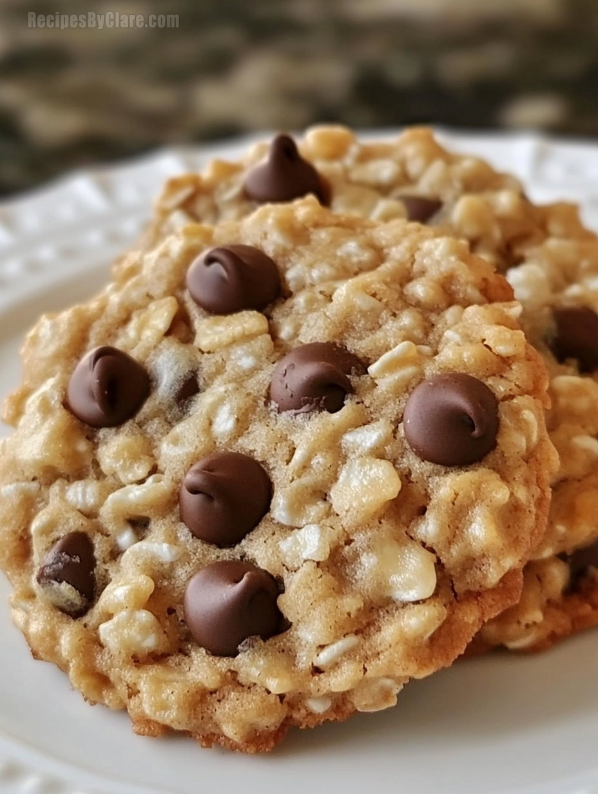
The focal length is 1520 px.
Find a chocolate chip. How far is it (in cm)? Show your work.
Position in the image: (231, 606)
Opposite edges: (187, 623), (277, 588)
Size in pixels = √((277 − 187)² + (623 − 588)²) = 97 px
Real size ≈ 1.1 cm
Distance = focal length × real size ÷ size in pixels = 1520 × 1.1 ÷ 97 = 17.2 cm
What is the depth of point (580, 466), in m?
0.182
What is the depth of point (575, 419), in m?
0.184
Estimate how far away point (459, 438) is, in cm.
17.3
